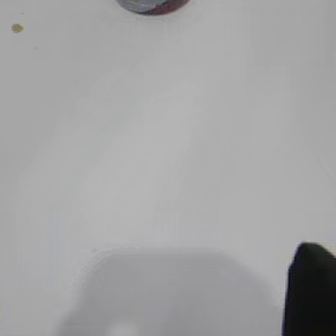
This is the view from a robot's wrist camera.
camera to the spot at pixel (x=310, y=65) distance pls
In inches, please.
approx. 15.3 inches

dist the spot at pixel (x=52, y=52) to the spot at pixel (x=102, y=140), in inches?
approx. 3.1 inches

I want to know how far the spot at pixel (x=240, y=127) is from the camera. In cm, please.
approx. 36.2 centimetres

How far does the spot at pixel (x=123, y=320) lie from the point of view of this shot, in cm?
approx. 29.4 centimetres

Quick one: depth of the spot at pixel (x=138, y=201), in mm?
approx. 330 millimetres

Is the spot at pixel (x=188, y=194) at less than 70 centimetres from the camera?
yep

